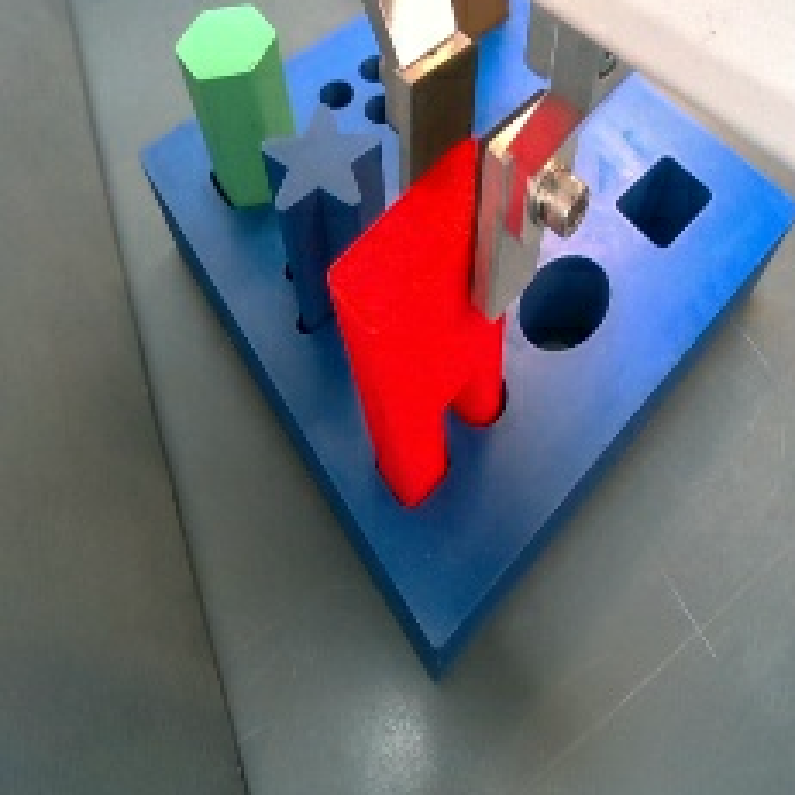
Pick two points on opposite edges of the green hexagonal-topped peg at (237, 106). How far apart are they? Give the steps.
Actual size ≈ 3.6 cm
Opposite edges: (196, 119), (282, 93)
Size in the image = sqrt((282 - 196)^2 + (119 - 93)^2) = 90 px
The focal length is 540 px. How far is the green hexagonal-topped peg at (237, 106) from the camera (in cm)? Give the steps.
Depth = focal length * actual size / size in the image = 540 * 3.6 / 90 = 21.6 cm
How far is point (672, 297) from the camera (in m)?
0.230
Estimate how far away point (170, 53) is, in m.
0.382
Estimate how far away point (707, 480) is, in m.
0.248
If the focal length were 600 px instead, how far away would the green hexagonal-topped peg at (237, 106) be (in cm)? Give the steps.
Depth = focal length * actual size / size in the image = 600 * 3.6 / 90 = 24.0 cm
